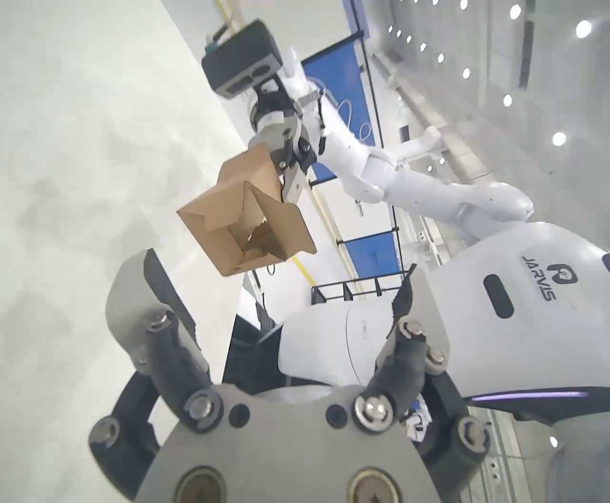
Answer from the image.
Relative to the camera, is point (304,260) nearer than point (171,218)? Reply YES or NO.
NO
how much further is point (303,289) than point (124,238) from the cam
Answer in m. Round it.
2.17
Okay, point (462,165) versus point (531,350): which one's closer to the camera?
point (531,350)
